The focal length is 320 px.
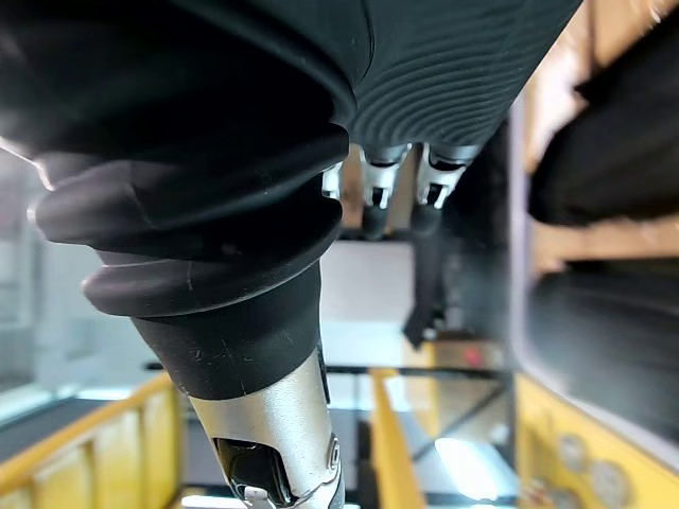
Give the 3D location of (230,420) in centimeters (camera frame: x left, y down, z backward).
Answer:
(2.7, 4.1, -8.4)

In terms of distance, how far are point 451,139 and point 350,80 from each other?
0.040 m

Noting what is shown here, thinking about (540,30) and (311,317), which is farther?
(311,317)

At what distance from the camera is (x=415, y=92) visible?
6.5cm

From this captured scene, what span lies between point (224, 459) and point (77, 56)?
96 millimetres

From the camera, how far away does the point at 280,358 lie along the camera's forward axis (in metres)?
0.079

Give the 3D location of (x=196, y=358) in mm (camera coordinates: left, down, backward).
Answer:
(31, 21, -74)

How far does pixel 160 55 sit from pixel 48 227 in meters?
0.036

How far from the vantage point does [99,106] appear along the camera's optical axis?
4.3cm

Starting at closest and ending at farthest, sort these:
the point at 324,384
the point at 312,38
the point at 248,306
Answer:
1. the point at 312,38
2. the point at 248,306
3. the point at 324,384

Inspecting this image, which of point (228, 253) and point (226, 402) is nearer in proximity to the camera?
point (228, 253)

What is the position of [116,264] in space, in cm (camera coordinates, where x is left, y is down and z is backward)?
(4.3, 0.0, -6.4)

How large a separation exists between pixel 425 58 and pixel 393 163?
0.063m

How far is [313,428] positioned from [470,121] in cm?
9.4

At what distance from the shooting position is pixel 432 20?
1.90 inches

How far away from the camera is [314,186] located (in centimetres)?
7.1

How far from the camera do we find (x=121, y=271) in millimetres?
63

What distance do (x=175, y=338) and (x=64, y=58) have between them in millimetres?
52

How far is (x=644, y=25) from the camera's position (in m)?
0.256

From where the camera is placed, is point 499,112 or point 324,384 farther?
point 324,384

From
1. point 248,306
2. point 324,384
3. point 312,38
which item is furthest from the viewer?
point 324,384

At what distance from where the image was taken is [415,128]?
80 mm

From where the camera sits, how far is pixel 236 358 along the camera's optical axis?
0.244 ft
